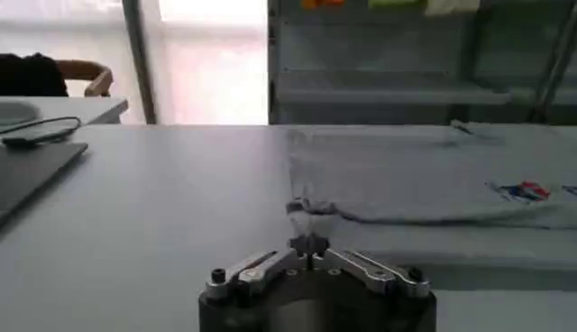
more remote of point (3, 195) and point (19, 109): Point (19, 109).
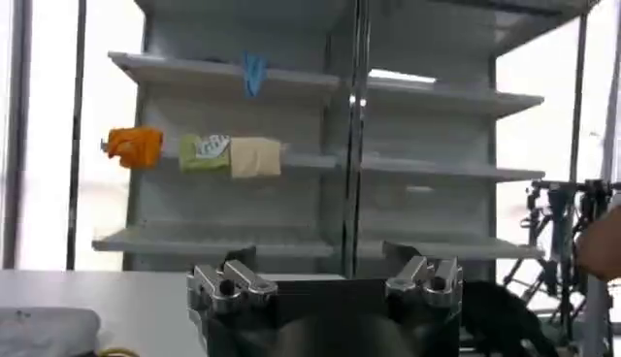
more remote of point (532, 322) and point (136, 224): Point (136, 224).
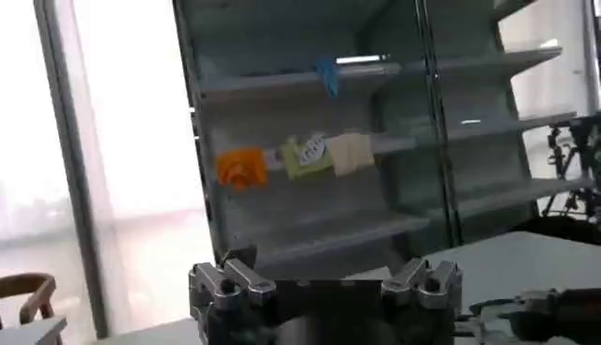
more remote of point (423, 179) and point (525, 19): Point (525, 19).
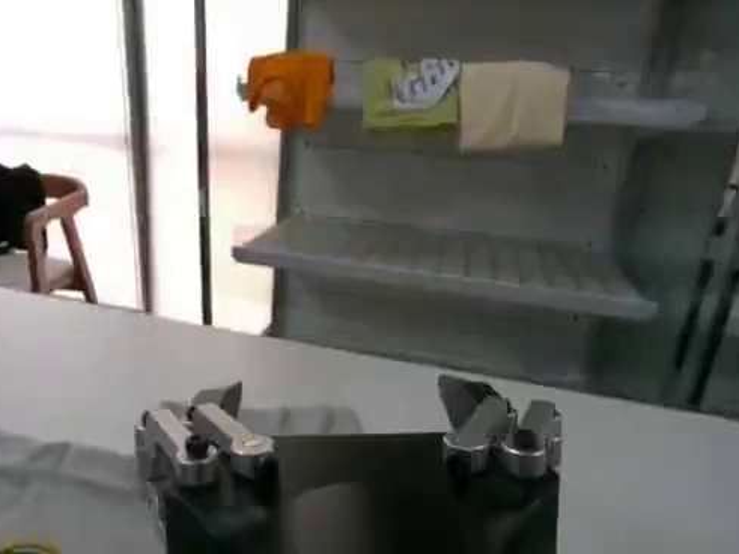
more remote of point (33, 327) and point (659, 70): Point (659, 70).
